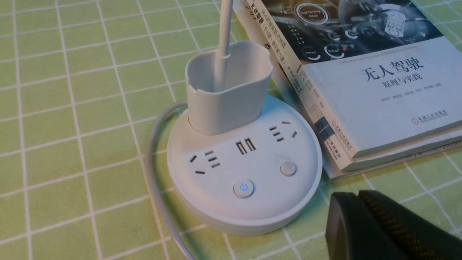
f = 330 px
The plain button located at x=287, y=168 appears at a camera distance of twenty-seven centimetres.
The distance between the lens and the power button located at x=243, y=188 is twenty-six centimetres.
